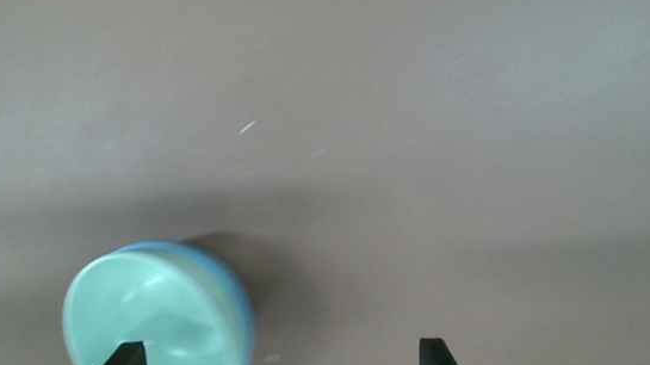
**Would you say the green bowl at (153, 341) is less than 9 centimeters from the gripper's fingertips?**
No.

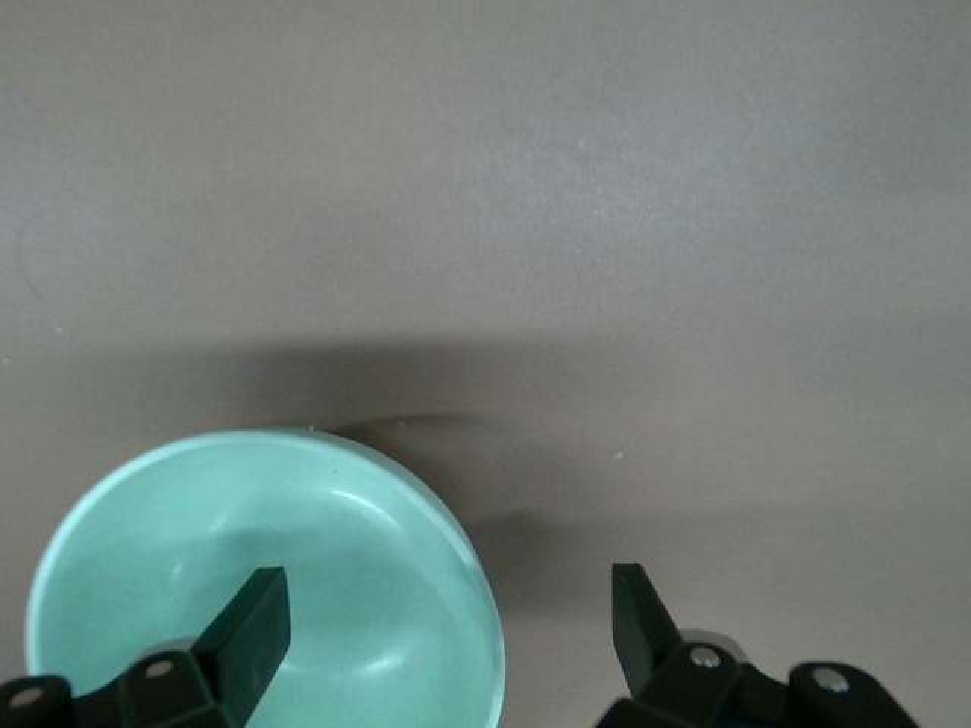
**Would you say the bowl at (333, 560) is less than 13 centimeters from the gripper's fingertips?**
Yes.

